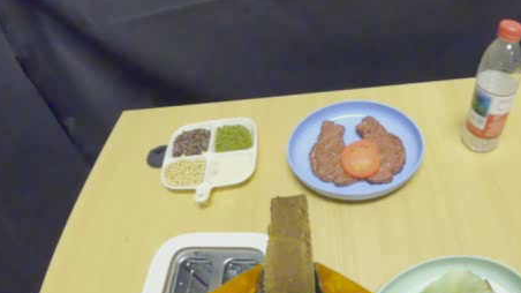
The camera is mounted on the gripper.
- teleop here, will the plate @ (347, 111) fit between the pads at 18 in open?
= Yep
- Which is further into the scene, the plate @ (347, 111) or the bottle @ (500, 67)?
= plate
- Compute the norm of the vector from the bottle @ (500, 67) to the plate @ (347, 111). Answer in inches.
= 10.8
